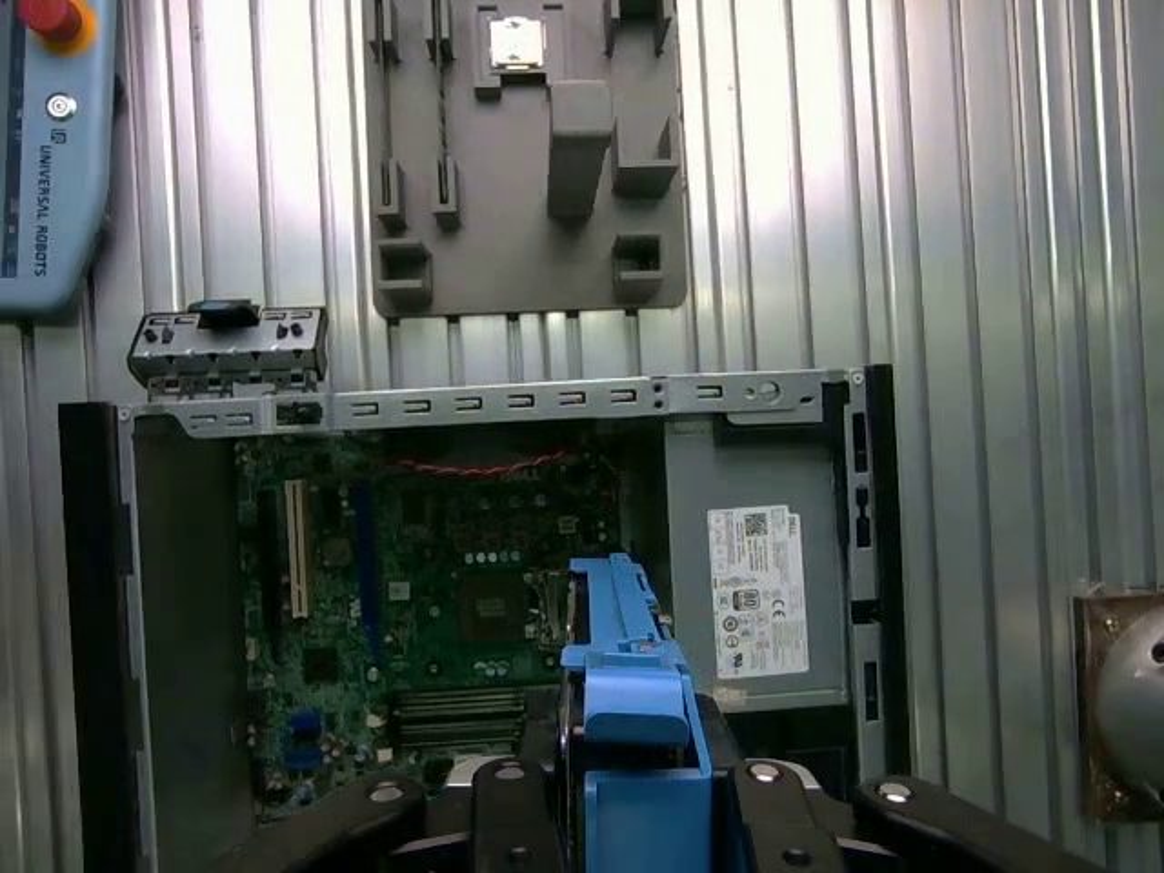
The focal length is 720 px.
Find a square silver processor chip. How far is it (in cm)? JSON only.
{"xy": [515, 37], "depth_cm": 46.2}
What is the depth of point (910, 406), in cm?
49.7
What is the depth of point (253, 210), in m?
0.476
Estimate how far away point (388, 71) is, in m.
0.469
